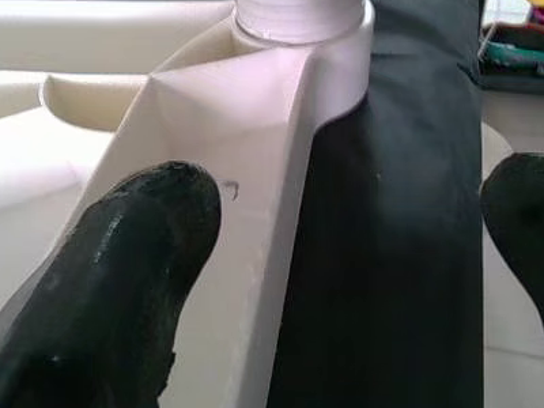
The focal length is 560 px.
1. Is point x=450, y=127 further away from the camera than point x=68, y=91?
yes
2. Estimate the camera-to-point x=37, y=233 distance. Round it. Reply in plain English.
0.18 m or so.
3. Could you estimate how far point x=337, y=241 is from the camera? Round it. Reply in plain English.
0.20 m or so.
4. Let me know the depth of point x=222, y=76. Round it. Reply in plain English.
Looks like 0.20 m.
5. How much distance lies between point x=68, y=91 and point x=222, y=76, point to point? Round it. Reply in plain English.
Somewhere around 0.06 m.
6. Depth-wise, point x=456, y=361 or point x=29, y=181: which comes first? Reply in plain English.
The nearer one is point x=456, y=361.
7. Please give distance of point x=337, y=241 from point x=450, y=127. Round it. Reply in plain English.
About 0.08 m.
